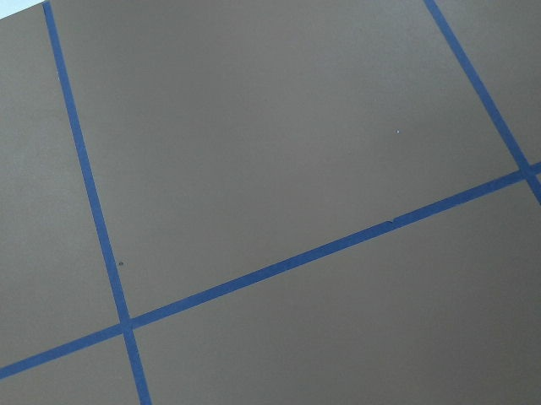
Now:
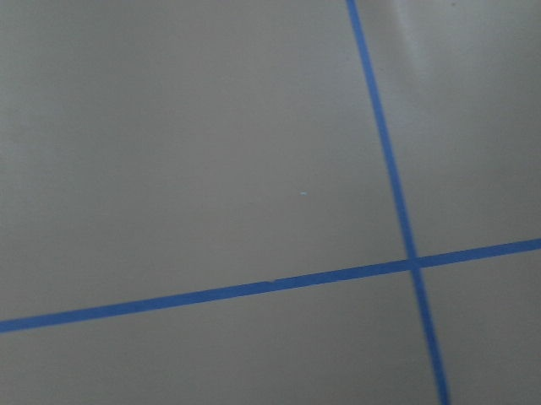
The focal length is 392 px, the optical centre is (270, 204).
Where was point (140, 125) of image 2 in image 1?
[196, 109]
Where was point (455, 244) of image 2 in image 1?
out of view
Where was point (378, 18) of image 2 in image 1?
out of view
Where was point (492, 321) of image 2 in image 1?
out of view
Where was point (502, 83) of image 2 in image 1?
out of view
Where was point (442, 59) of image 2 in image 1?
out of view
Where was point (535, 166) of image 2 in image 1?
out of view
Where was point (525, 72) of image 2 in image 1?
out of view
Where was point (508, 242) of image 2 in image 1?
out of view
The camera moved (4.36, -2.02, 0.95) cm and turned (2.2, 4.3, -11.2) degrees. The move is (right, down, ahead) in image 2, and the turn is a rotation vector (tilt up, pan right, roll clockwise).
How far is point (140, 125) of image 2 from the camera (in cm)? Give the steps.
In image 1: (196, 109)
Lens distortion: small
With the camera's turn undone = (196, 109) rotated by (-2.2, -4.3, 11.2) degrees = (185, 108)
Shift in x = 185 - 140 = 45 px
Pixels from centre = 185 - 270 = -85 px
Depth = (focal length * move right - pixels from centre * move ahead) / shift = (392 * 4.36 - (-85) * 0.95) / 45 = (1709.12 - (-80.75)) / 45 = 1789.87 / 45 = 39.8 cm
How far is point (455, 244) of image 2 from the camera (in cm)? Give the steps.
In image 1: out of view, so can't triangulate
Estimated depth: about 37.8 cm
